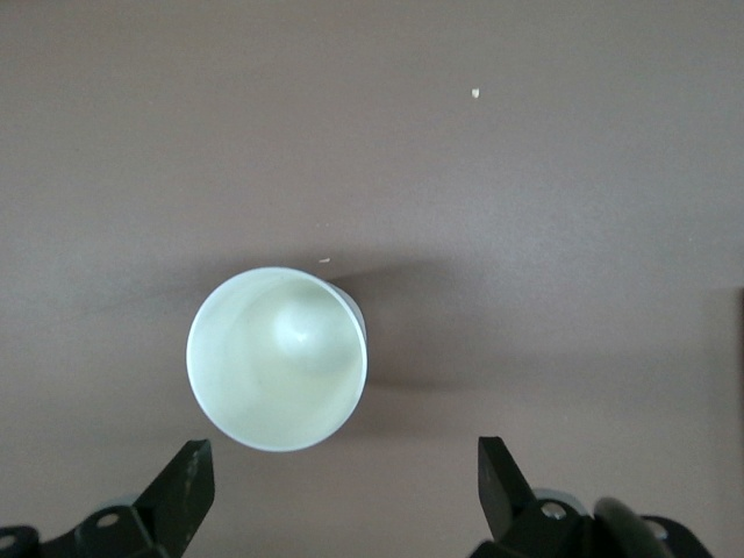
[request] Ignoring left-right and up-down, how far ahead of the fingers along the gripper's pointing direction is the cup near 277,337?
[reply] Approximately 0.104m.
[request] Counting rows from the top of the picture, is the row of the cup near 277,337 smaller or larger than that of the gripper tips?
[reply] Smaller.
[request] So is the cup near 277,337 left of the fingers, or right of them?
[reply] Left.
